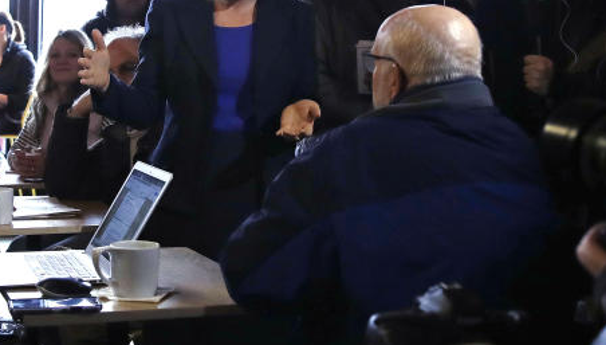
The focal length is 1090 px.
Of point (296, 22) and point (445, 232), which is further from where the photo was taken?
point (296, 22)

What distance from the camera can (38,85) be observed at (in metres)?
3.98

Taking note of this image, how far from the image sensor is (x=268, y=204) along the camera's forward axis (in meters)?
1.77

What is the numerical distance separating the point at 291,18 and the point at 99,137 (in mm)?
905

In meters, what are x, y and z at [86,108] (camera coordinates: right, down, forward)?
(-0.66, -0.19, 3.28)

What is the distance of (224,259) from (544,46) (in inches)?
60.1

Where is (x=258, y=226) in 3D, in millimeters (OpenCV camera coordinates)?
(-73, 87, 1764)

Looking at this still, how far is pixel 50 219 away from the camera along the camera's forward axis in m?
3.02

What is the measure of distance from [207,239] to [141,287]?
735 mm

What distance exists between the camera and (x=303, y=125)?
2.55 meters

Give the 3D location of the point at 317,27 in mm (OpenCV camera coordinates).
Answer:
(38, -401, 3066)

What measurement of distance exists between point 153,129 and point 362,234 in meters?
1.56

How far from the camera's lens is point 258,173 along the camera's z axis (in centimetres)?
272

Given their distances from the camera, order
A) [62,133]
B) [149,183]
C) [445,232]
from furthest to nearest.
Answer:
[62,133], [149,183], [445,232]

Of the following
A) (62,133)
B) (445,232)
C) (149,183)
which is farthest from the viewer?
(62,133)

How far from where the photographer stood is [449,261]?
163cm

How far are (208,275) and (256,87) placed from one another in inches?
28.6

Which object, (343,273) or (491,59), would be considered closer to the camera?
(343,273)

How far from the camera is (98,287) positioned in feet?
6.80

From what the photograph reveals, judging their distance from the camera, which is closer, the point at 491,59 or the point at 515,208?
the point at 515,208

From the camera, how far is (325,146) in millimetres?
1726

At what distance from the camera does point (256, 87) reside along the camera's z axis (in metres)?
2.78

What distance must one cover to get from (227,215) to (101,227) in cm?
31
